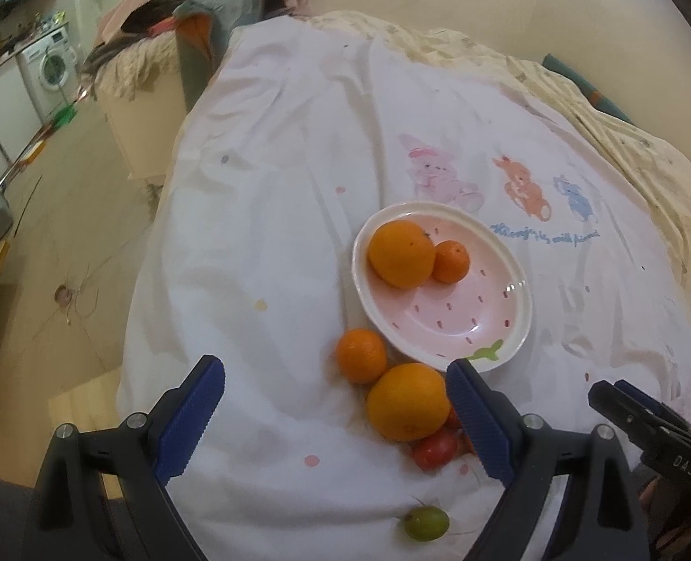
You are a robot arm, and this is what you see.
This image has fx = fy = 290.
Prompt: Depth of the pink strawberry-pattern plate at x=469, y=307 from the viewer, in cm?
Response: roughly 28.7 cm

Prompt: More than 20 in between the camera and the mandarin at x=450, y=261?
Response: no

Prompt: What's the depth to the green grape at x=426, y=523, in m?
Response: roughly 0.147 m

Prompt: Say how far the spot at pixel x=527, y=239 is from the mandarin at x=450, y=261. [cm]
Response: roughly 16.6 cm

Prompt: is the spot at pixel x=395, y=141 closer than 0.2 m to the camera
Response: no

